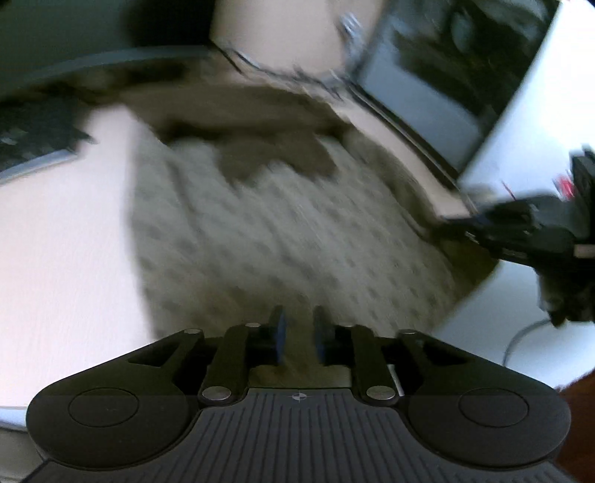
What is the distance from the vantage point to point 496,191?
16.68 inches

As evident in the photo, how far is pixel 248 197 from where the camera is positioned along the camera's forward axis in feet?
0.858

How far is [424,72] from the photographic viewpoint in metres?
0.436

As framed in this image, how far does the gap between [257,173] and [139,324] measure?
0.602 feet

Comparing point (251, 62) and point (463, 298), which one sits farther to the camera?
point (251, 62)

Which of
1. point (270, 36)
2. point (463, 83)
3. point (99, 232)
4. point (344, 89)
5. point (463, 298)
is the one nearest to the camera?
point (99, 232)

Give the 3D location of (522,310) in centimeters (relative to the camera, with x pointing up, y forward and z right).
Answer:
(-9.0, 30.0, 32.1)

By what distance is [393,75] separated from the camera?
507 millimetres

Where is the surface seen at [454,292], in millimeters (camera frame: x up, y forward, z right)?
(-49, 269, 169)

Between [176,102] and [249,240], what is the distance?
0.694ft

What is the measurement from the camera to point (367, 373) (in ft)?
0.227

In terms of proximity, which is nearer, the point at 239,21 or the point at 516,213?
the point at 516,213

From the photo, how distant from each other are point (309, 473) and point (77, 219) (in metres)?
0.288

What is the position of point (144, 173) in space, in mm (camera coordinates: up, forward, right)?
(77, 249, -157)

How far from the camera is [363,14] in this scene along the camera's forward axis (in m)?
0.467

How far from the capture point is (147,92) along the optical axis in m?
0.299

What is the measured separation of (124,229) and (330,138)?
10.75 inches

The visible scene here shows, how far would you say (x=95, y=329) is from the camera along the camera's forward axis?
16.4cm

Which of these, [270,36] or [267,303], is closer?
[267,303]

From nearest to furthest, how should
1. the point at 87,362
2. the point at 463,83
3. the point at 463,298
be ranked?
the point at 87,362 < the point at 463,298 < the point at 463,83

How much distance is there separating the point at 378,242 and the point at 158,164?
0.242 meters

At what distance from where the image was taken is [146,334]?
0.579 feet

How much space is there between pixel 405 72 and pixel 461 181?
0.269 meters
